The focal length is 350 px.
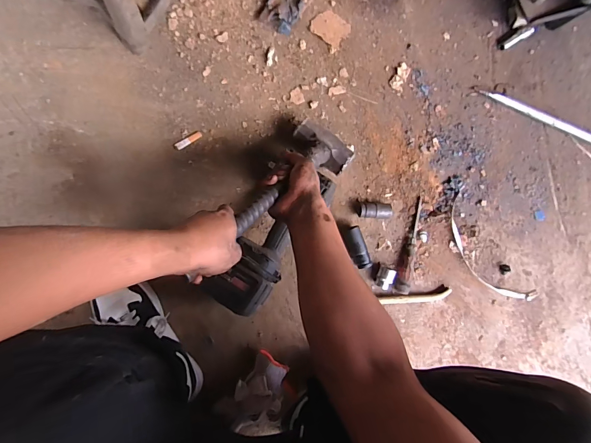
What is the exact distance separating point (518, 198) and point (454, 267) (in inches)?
7.58

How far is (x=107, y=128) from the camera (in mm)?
608

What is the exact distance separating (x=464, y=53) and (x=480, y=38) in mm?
46

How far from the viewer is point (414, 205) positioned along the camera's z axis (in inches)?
27.66

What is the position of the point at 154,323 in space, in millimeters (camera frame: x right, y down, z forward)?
(-233, 167, 571)

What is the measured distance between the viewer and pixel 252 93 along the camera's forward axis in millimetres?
651

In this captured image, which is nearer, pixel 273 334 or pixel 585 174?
pixel 273 334

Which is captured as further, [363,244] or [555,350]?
[555,350]

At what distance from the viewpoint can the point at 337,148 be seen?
2.020 feet

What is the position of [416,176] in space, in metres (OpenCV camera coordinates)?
(0.236, -0.087, 0.705)

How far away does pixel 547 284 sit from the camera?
0.739 metres

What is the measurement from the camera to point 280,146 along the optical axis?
66.0 centimetres

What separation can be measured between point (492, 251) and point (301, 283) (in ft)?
1.566

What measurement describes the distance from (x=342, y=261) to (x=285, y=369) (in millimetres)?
317

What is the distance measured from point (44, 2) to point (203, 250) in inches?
22.43

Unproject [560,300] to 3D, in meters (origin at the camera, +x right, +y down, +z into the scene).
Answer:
(0.533, 0.161, 0.741)

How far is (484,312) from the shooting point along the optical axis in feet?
2.364

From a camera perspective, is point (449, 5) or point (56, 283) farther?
point (449, 5)

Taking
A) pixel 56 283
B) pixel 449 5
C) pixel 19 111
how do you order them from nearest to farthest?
pixel 56 283
pixel 19 111
pixel 449 5

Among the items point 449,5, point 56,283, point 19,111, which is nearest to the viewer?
point 56,283

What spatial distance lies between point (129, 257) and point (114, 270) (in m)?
0.016

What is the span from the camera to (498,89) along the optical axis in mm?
727

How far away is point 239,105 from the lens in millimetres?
649
